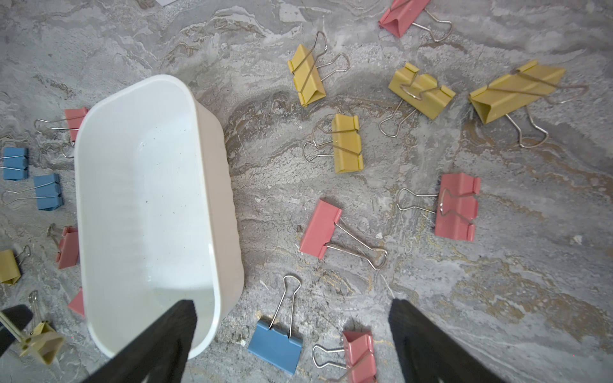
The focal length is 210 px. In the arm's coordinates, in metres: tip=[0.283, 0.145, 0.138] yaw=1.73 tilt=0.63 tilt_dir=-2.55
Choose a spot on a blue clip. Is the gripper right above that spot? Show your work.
Blue clip: at (273, 345)
Spot straight below the gripper: (332, 255)
Error right in the picture ~ -0.058 m
Error up in the picture ~ -0.084 m
Picture right, in the arm's axes = (cos(yaw), sin(yaw)) = (cos(1.73), sin(1.73)) = (-0.159, 0.987)
Picture up, in the arm's axes = (-sin(yaw), cos(yaw)) = (-0.987, -0.159)
Move = error right * picture right + error up * picture up = -0.058 * (-0.159, 0.987) + (-0.084) * (-0.987, -0.159) = (0.092, -0.044) m
Target = tip + move = (0.283, 0.145) + (0.092, -0.044) = (0.375, 0.101) m
Length of the move = sqrt(0.092**2 + (-0.044)**2) = 0.102 m
Lined up (within 0.02 m)? 0.102 >= 0.02, so no
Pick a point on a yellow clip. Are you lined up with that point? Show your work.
Yellow clip: at (418, 88)
Spot straight below the gripper: (332, 255)
Error right in the picture ~ 0.078 m
Error up in the picture ~ 0.141 m
Picture right, in the arm's axes = (cos(yaw), sin(yaw)) = (cos(1.73), sin(1.73)) = (-0.159, 0.987)
Picture up, in the arm's axes = (-sin(yaw), cos(yaw)) = (-0.987, -0.159)
Move = error right * picture right + error up * picture up = 0.078 * (-0.159, 0.987) + 0.141 * (-0.987, -0.159) = (-0.152, 0.055) m
Target = tip + move = (0.283, 0.145) + (-0.152, 0.055) = (0.131, 0.200) m
Length of the move = sqrt((-0.152)**2 + 0.055**2) = 0.162 m
Lined up (within 0.02 m)? 0.162 >= 0.02, so no
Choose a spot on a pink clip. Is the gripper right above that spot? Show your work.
Pink clip: at (67, 257)
Spot straight below the gripper: (332, 255)
Error right in the picture ~ -0.376 m
Error up in the picture ~ -0.024 m
Picture right, in the arm's axes = (cos(yaw), sin(yaw)) = (cos(1.73), sin(1.73)) = (-0.159, 0.987)
Picture up, in the arm's axes = (-sin(yaw), cos(yaw)) = (-0.987, -0.159)
Move = error right * picture right + error up * picture up = -0.376 * (-0.159, 0.987) + (-0.024) * (-0.987, -0.159) = (0.083, -0.367) m
Target = tip + move = (0.283, 0.145) + (0.083, -0.367) = (0.366, -0.222) m
Length of the move = sqrt(0.083**2 + (-0.367)**2) = 0.376 m
Lined up (within 0.02 m)? 0.376 >= 0.02, so no
